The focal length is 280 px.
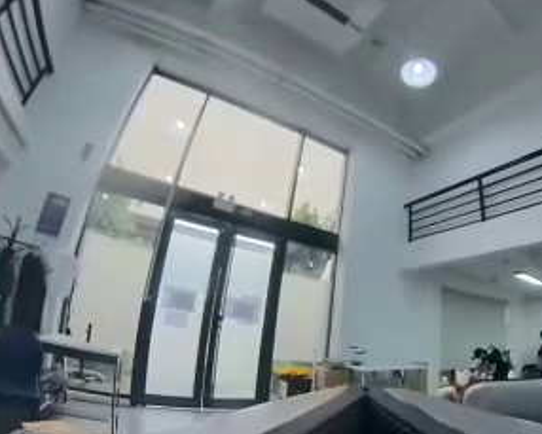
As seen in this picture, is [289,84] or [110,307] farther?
[289,84]

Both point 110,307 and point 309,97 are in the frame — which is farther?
point 309,97

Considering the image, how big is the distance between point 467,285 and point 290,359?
3.932 m

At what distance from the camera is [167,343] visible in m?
3.447

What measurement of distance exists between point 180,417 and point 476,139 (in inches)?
234.91

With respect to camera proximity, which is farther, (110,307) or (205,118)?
(205,118)

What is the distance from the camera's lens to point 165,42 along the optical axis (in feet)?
13.073

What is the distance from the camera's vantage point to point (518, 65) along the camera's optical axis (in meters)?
3.347

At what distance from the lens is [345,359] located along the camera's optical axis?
380.1 centimetres

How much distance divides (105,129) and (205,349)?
9.968 ft

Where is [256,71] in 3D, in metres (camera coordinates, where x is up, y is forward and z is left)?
(2.222, 4.309, 0.298)

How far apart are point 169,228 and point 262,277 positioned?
142.0 centimetres

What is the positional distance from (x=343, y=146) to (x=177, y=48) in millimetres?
3279

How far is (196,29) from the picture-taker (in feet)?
12.676

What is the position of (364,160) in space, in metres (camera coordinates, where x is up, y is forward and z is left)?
(1.094, 5.106, -1.697)

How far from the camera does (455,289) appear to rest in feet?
16.184

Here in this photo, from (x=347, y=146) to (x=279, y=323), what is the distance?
337.0 cm

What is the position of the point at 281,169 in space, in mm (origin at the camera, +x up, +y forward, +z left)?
(775, 4747, -156)

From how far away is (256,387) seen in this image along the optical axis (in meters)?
3.597

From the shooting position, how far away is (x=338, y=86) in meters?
4.959

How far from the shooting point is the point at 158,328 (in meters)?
3.470
